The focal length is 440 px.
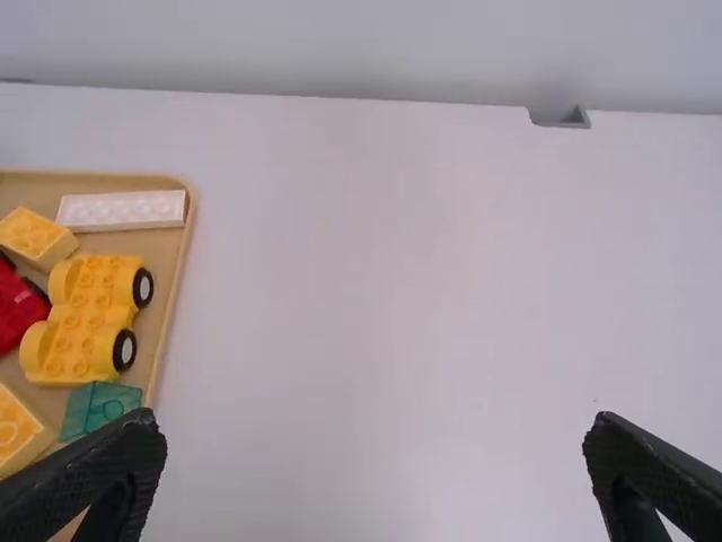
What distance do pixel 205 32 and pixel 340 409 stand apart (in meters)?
0.38

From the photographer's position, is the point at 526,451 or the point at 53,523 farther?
the point at 526,451

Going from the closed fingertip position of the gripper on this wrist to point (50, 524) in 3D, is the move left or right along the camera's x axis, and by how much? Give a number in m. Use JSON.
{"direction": "left", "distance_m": 0.047}

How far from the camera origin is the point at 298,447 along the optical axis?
286mm

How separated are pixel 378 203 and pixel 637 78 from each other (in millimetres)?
340

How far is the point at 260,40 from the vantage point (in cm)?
43.6

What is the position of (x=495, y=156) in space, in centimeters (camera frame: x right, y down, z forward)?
(12.5, -11.9, 43.9)

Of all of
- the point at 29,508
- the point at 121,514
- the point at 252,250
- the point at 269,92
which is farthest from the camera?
the point at 269,92

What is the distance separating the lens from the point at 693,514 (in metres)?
0.07

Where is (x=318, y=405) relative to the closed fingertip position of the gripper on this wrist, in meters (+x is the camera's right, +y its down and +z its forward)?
(-0.036, 0.055, 0.207)

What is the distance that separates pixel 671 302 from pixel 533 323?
0.13 metres

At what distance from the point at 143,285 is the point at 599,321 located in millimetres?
352

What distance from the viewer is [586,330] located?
34.7 centimetres

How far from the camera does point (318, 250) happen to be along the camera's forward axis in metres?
0.36

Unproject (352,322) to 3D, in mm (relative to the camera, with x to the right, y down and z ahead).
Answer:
(-14, 36, 335)

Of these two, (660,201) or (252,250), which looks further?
(660,201)

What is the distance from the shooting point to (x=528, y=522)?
275 mm

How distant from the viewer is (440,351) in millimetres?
328

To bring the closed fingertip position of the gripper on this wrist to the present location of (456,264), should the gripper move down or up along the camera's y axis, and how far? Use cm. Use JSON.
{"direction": "up", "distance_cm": 4.3}

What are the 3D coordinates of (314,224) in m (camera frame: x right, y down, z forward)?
(-0.048, -0.044, 0.379)

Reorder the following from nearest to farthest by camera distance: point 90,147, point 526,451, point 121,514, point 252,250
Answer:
point 121,514 → point 526,451 → point 252,250 → point 90,147

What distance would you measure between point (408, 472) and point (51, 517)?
0.817ft

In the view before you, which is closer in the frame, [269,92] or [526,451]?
[526,451]

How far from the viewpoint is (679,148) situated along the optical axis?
467 millimetres

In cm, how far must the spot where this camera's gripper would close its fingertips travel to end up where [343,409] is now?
21.5

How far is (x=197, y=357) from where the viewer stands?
31.1 centimetres

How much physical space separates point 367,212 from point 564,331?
190 mm
